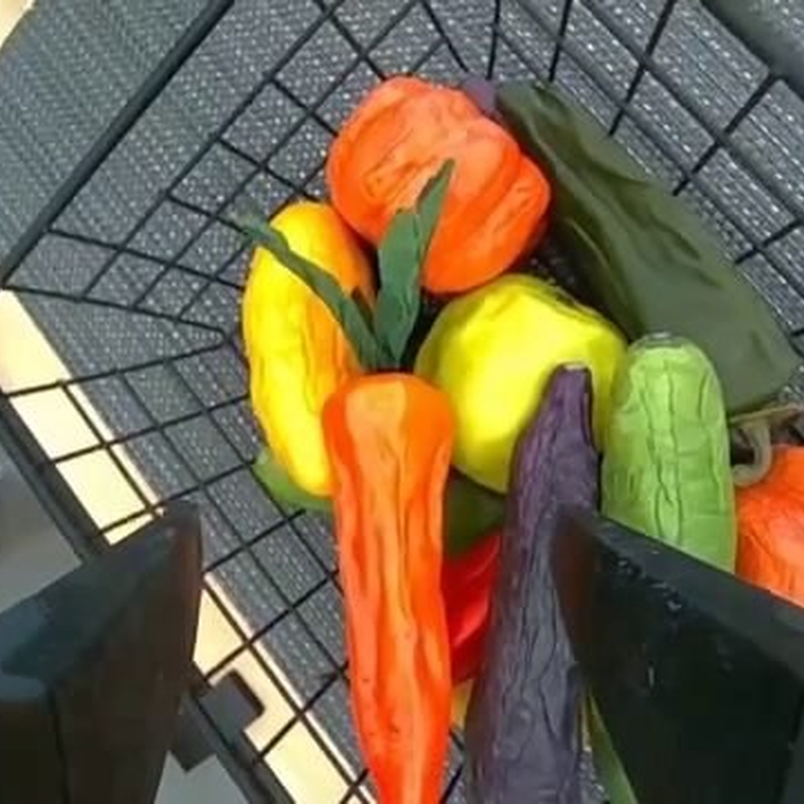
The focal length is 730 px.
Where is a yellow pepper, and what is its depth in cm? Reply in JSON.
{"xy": [286, 324], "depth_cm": 25.5}
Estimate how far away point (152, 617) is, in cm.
7.9
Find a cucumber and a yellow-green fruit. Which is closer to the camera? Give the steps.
Cucumber: pixel (671, 456), depth ≈ 18.2 cm
Yellow-green fruit: pixel (517, 367), depth ≈ 22.3 cm
Comparison: 18.2 < 22.3
Closer: cucumber
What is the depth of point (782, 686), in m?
0.062
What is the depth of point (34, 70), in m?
0.365
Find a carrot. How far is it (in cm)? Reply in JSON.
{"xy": [396, 557], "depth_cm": 21.8}
